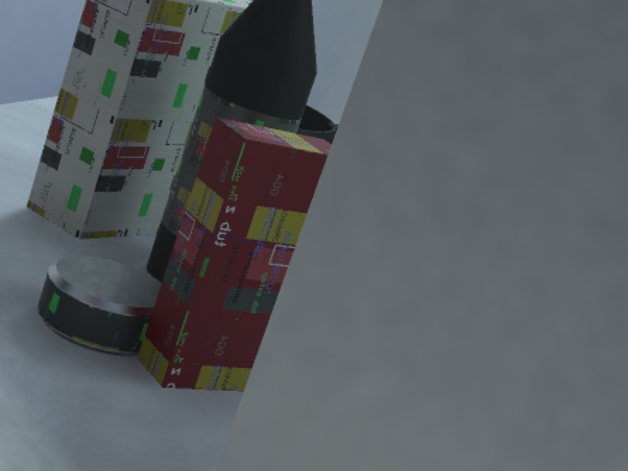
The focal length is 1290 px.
> What's farther from the viewpoint: the box at [129, 102] or the spot at [188, 254]?
box at [129, 102]
> Using depth, how far is the spot at [62, 157] from the box at [129, 102] (m)?
0.074
> Of the spot at [85, 470] and the can at [99, 303], which lies nearer to the camera?
spot at [85, 470]
